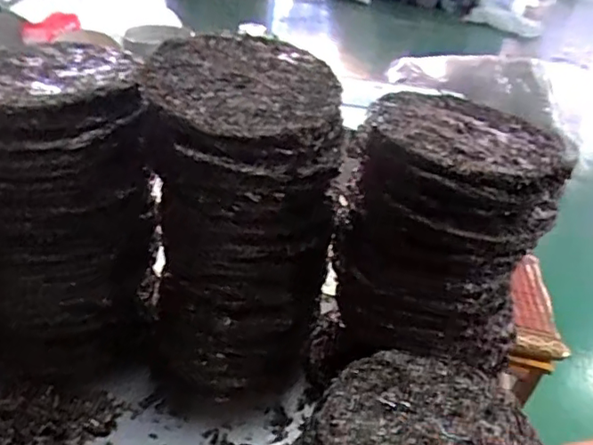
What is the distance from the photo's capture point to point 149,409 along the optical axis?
28.03 inches

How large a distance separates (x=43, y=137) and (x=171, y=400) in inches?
14.48

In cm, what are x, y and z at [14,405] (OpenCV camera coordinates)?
(-31.8, 20.7, 65.2)

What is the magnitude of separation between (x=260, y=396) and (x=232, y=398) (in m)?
0.035

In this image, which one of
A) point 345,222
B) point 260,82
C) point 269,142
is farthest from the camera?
point 345,222

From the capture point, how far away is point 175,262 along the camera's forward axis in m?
0.676

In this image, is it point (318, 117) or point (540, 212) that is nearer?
point (318, 117)

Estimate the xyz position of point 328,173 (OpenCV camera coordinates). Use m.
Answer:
(0.033, -0.050, 0.585)

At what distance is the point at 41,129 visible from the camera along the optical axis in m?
0.561

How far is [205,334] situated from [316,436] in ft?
0.676

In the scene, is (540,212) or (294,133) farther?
(540,212)

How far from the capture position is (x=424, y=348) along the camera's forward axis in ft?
2.135

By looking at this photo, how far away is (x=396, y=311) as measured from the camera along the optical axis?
2.082ft

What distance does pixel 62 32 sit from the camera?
5.056ft

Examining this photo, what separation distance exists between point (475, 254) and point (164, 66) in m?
0.362

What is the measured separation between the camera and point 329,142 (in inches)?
23.09

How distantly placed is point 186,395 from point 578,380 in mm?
1719

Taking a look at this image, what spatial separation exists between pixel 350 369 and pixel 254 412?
0.656ft

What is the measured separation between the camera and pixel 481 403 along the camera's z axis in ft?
1.866

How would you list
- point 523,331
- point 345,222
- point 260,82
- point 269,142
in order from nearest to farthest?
point 269,142 → point 260,82 → point 345,222 → point 523,331

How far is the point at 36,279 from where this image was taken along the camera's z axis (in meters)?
0.634

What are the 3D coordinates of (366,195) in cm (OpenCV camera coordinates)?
(7.5, -2.9, 62.0)
